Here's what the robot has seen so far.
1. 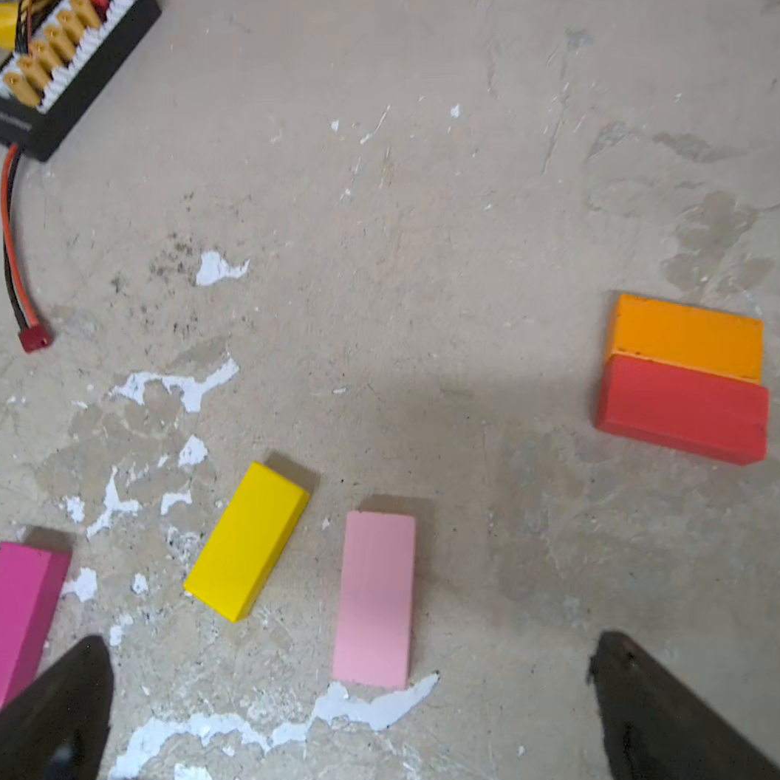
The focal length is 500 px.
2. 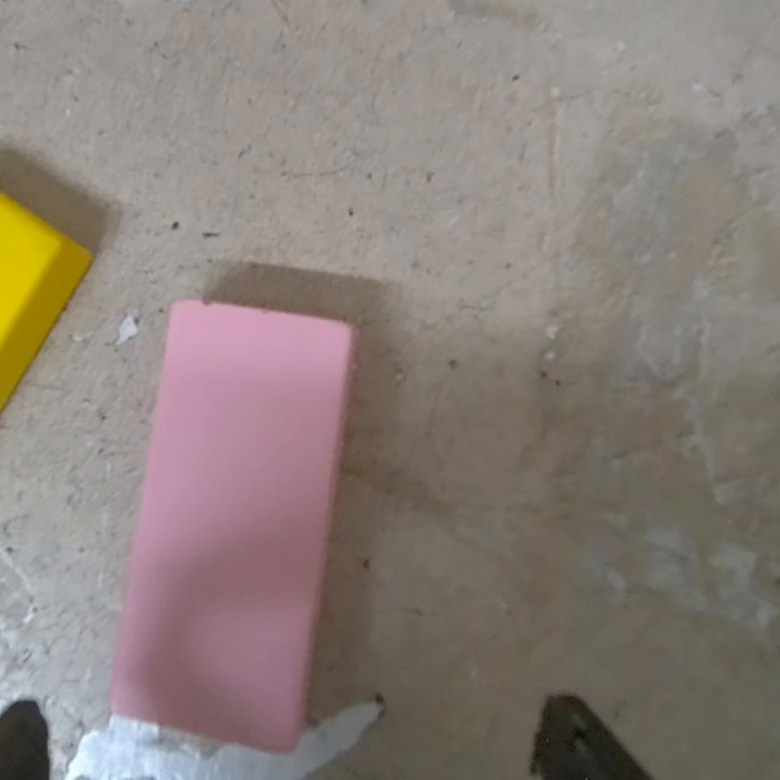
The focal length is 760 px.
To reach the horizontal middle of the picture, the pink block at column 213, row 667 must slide right.
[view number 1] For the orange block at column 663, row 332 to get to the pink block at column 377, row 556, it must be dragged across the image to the left.
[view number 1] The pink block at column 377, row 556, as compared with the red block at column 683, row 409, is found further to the left in the image.
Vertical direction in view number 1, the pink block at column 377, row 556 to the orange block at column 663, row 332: up.
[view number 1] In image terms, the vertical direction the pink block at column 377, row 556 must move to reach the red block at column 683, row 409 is up.
